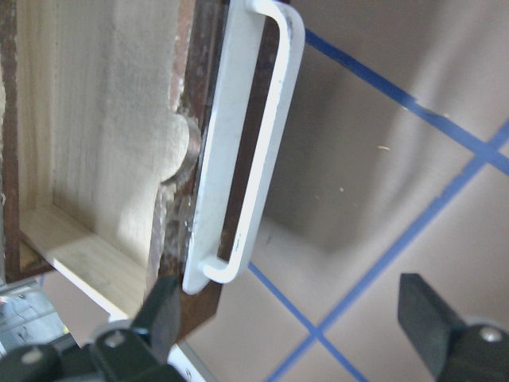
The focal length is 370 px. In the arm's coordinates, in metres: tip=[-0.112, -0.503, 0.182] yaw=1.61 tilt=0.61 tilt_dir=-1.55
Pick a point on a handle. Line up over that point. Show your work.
Handle: at (244, 24)
Where the gripper would land: (407, 200)
Offset right in the image: about -0.040 m
Offset up in the image: about 0.113 m
Image right, in the arm's axes = (cos(yaw), sin(yaw)) = (cos(1.61), sin(1.61)) = (-0.039, 0.999)
Image up, in the arm's axes = (-sin(yaw), cos(yaw)) = (-0.999, -0.039)
Move = offset right * image right + offset up * image up = -0.040 * (-0.039, 0.999) + 0.113 * (-0.999, -0.039) = (-0.111, -0.044) m
Target = tip + move = (-0.112, -0.503) + (-0.111, -0.044) = (-0.223, -0.547) m
Distance to move = sqrt((-0.111)^2 + (-0.044)^2) = 0.119 m
Lined up before the move (within 0.02 m)? 0.119 >= 0.02, so no
